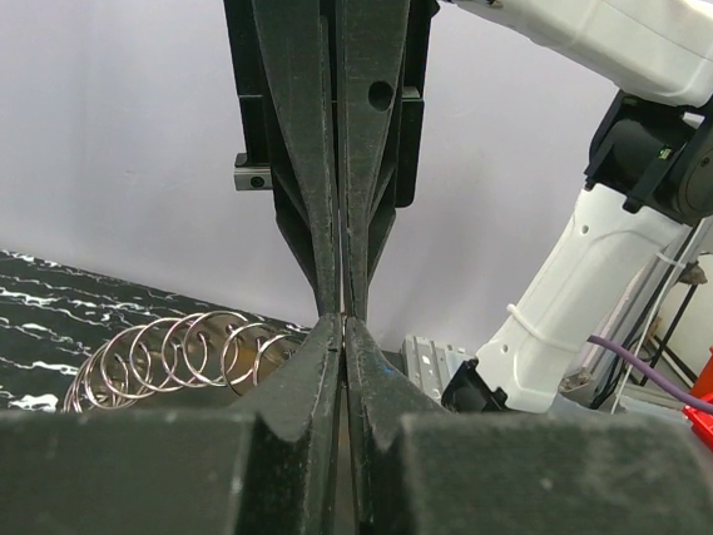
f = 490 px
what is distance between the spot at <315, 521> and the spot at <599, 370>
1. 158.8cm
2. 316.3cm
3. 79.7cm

3.

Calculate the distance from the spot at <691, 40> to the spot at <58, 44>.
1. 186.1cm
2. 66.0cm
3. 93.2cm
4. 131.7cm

2.

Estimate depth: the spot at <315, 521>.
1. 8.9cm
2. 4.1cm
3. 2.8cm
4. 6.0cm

4.

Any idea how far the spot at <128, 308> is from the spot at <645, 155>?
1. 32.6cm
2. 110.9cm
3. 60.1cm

3.

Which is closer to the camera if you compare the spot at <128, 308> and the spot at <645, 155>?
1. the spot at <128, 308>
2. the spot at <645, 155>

2.

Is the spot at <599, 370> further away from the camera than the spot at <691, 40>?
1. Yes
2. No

1.

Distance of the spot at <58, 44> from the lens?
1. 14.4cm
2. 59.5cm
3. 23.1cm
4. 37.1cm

2.

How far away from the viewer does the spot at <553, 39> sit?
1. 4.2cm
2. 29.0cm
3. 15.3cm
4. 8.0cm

2.

